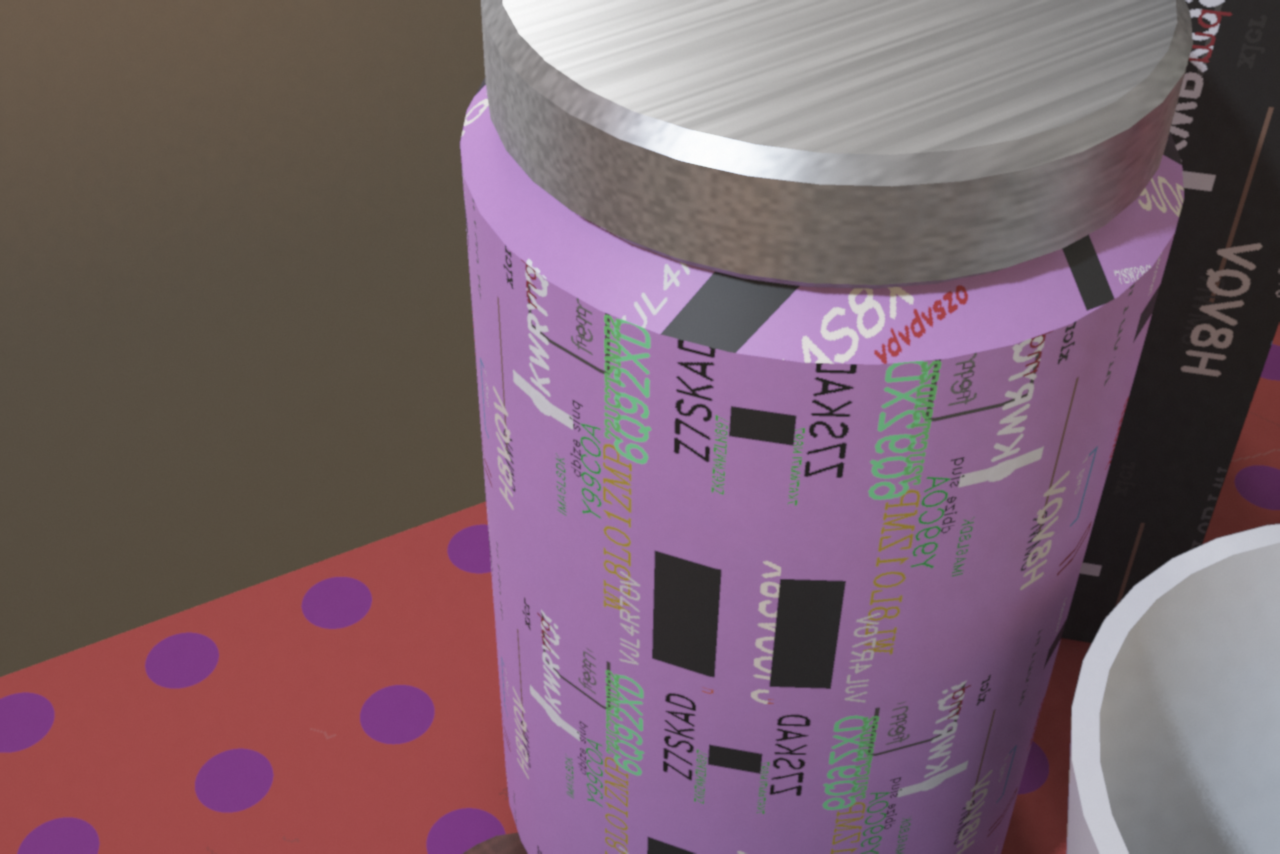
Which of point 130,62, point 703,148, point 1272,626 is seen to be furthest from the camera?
point 130,62

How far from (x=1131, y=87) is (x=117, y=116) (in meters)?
0.48

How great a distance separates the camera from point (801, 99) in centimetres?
15.3

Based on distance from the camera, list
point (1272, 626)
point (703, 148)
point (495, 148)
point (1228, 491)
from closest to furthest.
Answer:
1. point (703, 148)
2. point (495, 148)
3. point (1272, 626)
4. point (1228, 491)

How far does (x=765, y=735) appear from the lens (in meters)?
0.19

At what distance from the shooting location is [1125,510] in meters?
0.27

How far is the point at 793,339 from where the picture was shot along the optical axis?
0.16m

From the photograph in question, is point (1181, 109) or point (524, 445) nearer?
point (524, 445)

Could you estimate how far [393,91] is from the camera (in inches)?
24.35

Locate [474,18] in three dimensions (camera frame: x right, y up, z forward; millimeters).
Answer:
(-62, 154, 617)

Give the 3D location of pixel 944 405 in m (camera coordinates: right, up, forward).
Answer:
(0.030, 0.002, 0.161)

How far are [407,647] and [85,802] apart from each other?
5.8 centimetres

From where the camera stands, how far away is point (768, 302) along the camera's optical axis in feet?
0.51

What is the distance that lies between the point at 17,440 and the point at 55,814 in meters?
0.40

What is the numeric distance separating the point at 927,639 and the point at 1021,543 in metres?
0.01

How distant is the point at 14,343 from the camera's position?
0.60 m

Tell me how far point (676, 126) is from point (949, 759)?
9.6 cm

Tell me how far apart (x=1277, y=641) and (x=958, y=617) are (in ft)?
0.18

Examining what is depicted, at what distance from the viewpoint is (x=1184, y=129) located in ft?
0.72

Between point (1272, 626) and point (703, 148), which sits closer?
point (703, 148)

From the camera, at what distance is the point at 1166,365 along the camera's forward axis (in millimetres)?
247

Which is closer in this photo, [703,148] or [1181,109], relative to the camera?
[703,148]

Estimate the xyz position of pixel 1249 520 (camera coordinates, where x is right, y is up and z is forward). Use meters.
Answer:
(0.117, -0.018, 0.314)
